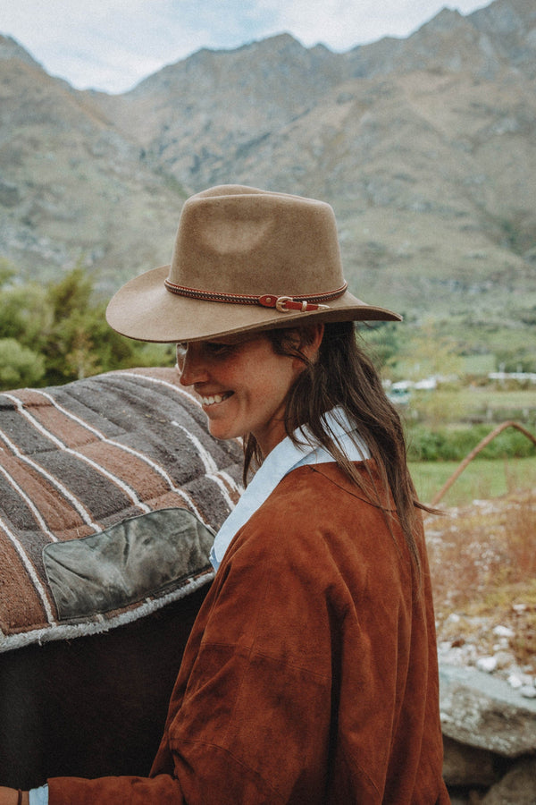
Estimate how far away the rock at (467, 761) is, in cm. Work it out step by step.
Opposite edges: (442, 768), (497, 768)
True span ≈ 22.0 cm
Apparent span = 497 − 442 = 55 px
Focal length ≈ 590 px
Depth = focal length × true span / apparent span = 590 × 22.0 / 55 = 236.0 cm
